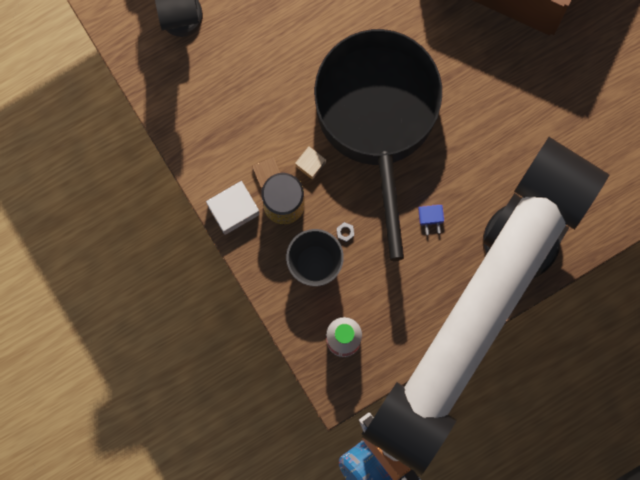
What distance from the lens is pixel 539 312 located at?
420.5 cm

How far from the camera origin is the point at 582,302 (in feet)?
13.80

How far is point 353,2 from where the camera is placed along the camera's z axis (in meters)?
3.66

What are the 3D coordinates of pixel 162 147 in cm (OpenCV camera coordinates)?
(-25.2, -14.8, 363.5)

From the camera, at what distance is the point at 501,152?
363.3 centimetres

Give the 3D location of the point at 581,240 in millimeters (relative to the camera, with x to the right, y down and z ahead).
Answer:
(416, 1, 3616)

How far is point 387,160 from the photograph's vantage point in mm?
3514

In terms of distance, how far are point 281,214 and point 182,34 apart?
357 mm

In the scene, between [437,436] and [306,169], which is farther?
[306,169]

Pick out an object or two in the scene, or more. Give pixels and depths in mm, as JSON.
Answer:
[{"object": "bottle", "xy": [344, 337], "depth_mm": 3467}, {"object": "cup", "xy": [315, 257], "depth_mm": 3609}]

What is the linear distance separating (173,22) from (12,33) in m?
0.97

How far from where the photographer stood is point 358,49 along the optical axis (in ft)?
11.96

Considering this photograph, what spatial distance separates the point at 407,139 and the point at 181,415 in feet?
2.73

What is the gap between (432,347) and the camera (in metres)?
3.19

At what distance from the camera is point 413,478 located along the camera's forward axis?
11.045ft

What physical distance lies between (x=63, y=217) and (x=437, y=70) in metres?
0.98

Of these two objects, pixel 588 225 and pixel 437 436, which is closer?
pixel 437 436

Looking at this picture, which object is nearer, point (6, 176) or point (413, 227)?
point (413, 227)
